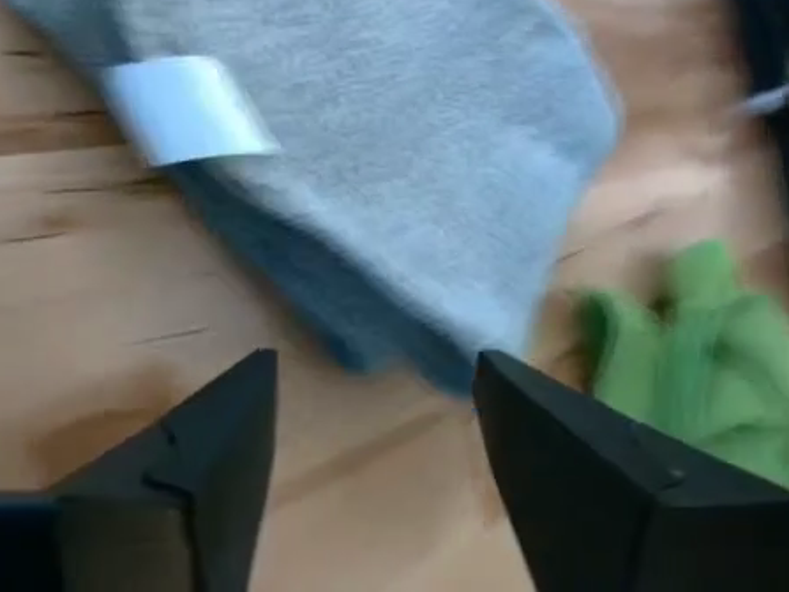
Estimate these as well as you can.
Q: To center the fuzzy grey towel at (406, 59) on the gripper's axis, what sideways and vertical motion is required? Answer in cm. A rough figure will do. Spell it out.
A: one centimetre to the right, then six centimetres up
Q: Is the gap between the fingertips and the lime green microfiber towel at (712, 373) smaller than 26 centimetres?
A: yes
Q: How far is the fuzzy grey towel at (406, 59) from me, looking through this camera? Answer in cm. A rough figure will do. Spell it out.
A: seventeen centimetres
